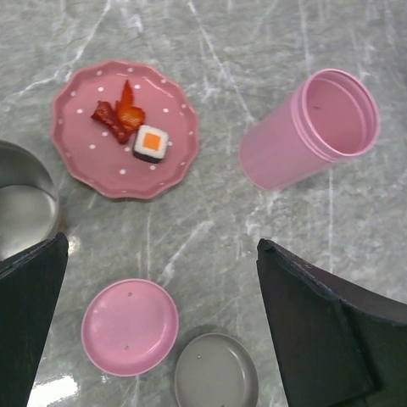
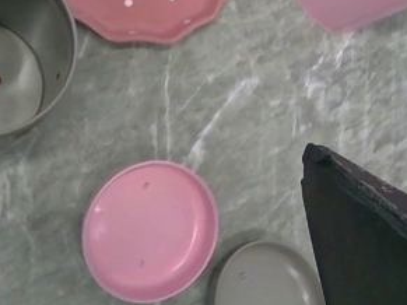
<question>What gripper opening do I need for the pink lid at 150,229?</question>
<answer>It measures about 111 mm.</answer>
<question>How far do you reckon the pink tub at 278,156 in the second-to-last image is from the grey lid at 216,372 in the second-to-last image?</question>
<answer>Estimated: 286 mm.</answer>
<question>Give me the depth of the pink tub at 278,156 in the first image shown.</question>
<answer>It's 421 mm away.</answer>
